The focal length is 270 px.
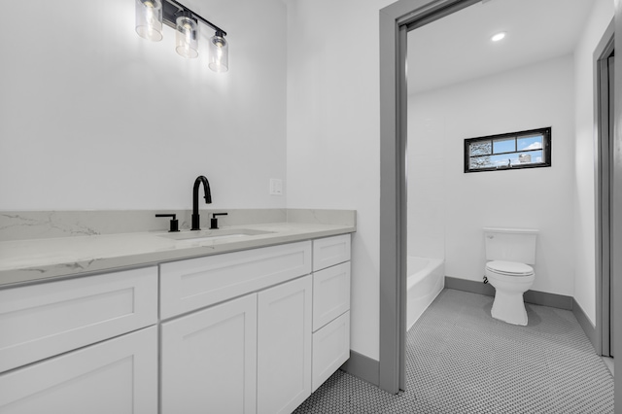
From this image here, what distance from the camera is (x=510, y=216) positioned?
2.80 m

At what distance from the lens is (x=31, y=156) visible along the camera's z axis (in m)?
0.95

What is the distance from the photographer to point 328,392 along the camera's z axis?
55.7 inches

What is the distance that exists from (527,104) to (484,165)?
0.70m

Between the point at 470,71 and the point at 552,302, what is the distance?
2502mm

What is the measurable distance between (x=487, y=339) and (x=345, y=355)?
1.23 metres

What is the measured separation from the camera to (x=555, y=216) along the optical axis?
2.60 metres

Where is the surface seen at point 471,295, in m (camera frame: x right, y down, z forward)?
(1.76, 0.97, 2.90)

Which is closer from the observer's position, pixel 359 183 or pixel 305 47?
pixel 359 183

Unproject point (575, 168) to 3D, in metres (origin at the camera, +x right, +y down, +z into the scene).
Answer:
(2.42, -0.35, 2.42)

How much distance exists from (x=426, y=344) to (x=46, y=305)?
2092 mm

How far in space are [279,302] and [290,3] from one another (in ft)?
6.68

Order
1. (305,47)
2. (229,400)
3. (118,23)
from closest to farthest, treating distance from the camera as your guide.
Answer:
(229,400), (118,23), (305,47)

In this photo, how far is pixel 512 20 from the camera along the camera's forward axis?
2131 millimetres

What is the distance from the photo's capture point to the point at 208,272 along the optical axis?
86 centimetres

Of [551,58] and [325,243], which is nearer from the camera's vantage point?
[325,243]

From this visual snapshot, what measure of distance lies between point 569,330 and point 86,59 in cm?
349

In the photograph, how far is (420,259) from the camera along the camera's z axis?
3.17 metres

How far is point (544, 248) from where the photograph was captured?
2.64 metres

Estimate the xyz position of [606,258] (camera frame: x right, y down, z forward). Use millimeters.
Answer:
(1911, 330, 1714)

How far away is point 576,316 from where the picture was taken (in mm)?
2311

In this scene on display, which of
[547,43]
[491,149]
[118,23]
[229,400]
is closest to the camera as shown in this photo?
[229,400]

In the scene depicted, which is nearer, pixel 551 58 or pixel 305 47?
pixel 305 47
